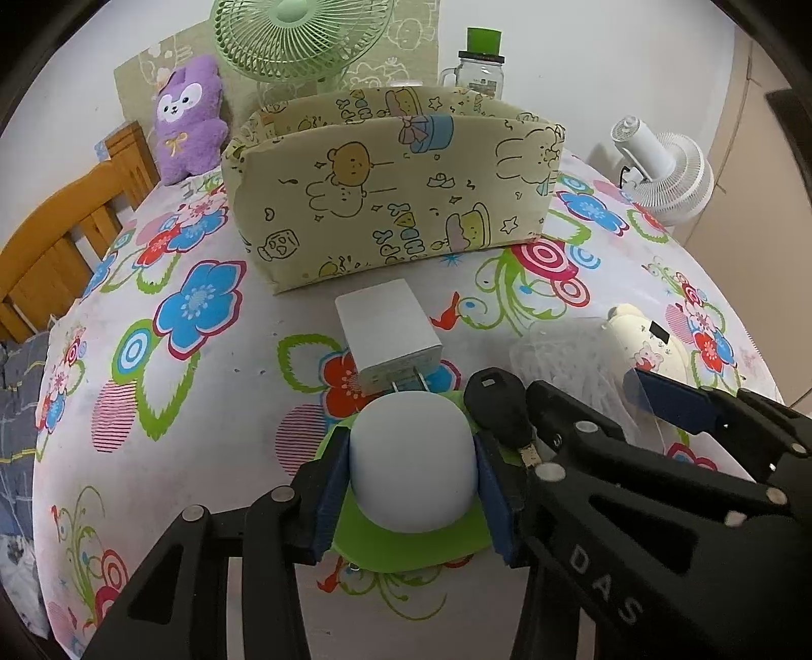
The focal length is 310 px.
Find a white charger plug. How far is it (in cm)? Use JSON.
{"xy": [387, 337], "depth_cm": 14.0}
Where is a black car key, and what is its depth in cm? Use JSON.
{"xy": [500, 406], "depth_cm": 13.0}
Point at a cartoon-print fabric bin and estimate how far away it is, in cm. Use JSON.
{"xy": [391, 187], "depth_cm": 14.5}
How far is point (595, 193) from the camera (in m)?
0.292
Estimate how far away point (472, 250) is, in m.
0.212
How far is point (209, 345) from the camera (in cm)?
16.7
